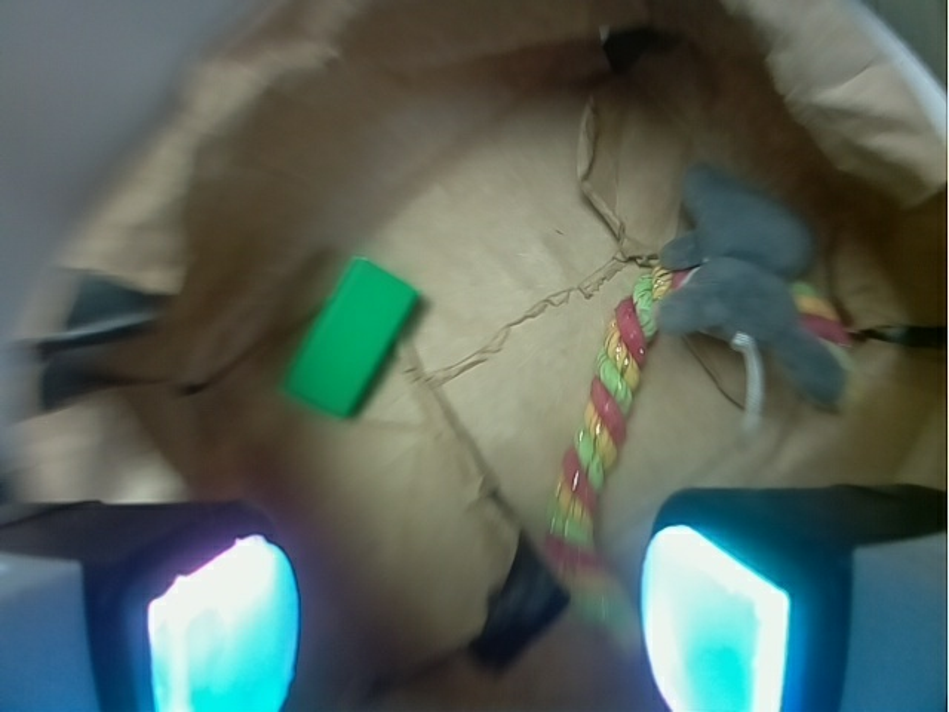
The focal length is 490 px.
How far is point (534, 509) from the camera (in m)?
0.20
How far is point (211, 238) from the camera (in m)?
0.17
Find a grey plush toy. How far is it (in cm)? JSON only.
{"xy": [749, 245], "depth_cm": 15.6}
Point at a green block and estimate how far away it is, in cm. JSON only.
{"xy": [347, 344], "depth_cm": 19.1}
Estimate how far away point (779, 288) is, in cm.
15.1
